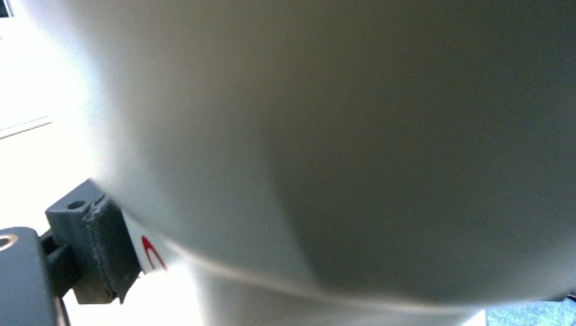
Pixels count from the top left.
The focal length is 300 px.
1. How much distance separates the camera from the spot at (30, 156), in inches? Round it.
7 in
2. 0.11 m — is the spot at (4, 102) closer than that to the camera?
No
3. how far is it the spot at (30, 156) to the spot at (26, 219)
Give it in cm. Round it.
6 cm
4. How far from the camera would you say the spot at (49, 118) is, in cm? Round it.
22 cm
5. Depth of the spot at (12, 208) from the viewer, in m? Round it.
0.16 m
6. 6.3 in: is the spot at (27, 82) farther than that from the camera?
Yes
